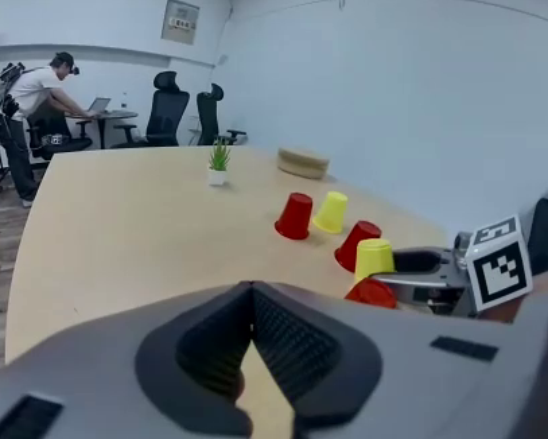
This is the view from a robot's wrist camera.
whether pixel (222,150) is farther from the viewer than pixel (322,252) Yes.
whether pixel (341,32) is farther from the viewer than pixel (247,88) No.
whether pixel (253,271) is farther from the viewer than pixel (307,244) No.
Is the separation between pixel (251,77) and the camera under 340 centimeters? Yes.
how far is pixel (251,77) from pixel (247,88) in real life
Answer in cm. 14.2 centimeters.
